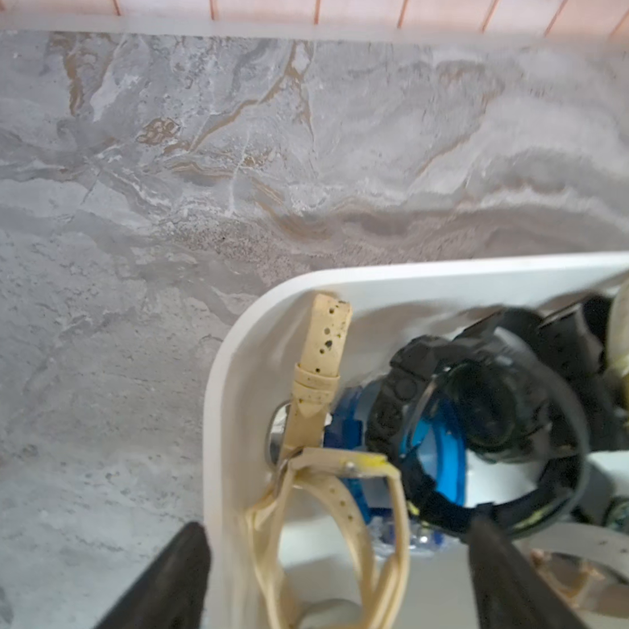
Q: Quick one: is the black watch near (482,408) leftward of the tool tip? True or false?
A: false
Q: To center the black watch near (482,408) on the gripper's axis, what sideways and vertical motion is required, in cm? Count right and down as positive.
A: (6.3, 2.0)
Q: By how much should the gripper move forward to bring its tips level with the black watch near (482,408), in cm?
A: 7.1
